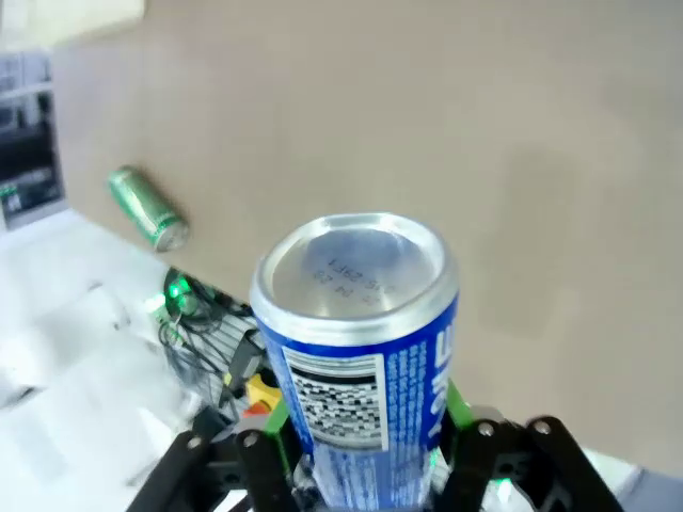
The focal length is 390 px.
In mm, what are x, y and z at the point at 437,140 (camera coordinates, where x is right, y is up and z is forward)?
(61, 77, 221)

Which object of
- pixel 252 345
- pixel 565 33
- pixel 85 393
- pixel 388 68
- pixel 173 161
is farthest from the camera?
pixel 85 393

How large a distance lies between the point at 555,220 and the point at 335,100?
0.522ft

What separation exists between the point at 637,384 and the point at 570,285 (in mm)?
97

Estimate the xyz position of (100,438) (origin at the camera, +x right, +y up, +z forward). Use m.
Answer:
(-1.064, -0.777, 1.428)

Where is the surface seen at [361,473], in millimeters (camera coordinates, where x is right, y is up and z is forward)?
(8, -60, 103)

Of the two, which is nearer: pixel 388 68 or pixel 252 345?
pixel 388 68

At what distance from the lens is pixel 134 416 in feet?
5.127

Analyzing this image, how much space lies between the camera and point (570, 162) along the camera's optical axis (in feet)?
0.602

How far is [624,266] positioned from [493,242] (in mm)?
86

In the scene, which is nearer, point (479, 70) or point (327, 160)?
point (479, 70)

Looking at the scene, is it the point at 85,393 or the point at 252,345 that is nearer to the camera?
the point at 252,345

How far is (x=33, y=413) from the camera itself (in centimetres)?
116.9

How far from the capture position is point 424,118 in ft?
0.718

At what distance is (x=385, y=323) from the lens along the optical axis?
0.244ft

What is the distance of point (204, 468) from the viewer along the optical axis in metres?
0.091

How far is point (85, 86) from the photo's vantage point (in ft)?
1.324

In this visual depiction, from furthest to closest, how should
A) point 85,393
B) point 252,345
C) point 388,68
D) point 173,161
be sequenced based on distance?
point 85,393
point 252,345
point 173,161
point 388,68

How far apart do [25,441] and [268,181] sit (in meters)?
1.690

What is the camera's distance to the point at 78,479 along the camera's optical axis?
1.325 m

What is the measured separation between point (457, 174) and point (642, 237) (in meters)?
0.121

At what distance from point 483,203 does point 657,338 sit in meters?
0.150

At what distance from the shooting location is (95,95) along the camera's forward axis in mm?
398
